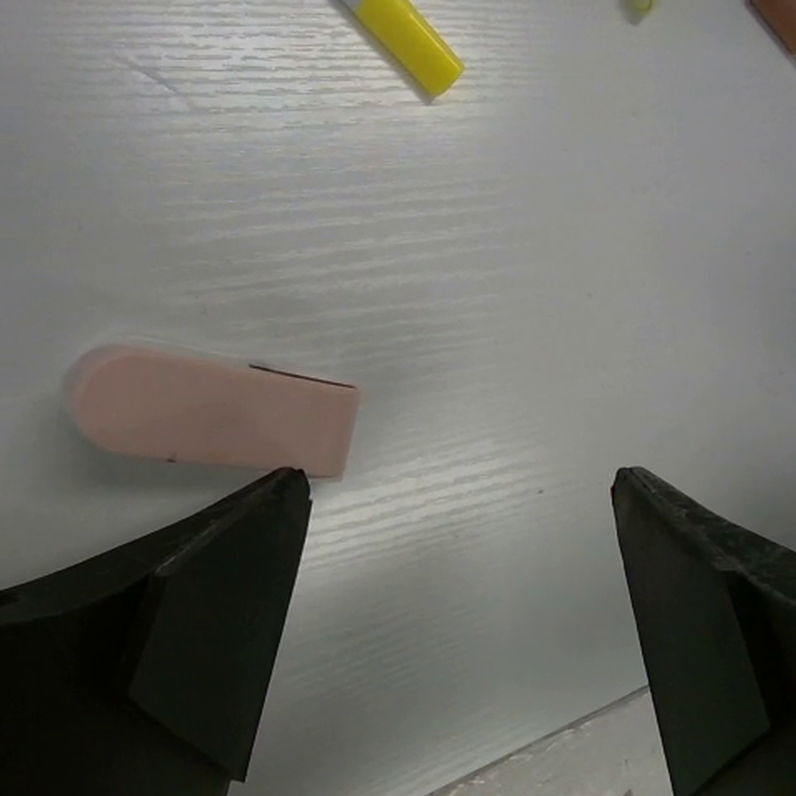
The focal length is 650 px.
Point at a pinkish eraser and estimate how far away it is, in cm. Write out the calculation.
Position in the image: (140, 402)
Opposite edges: (67, 392), (352, 429)
Apparent size = sqrt((352 - 67)^2 + (429 - 392)^2) = 287 px
Physical size: about 5.9 cm
Depth = focal length * physical size / apparent size = 650 * 5.9 / 287 = 13.4 cm
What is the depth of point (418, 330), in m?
0.19
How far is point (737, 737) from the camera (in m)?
0.08
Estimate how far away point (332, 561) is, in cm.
18.7
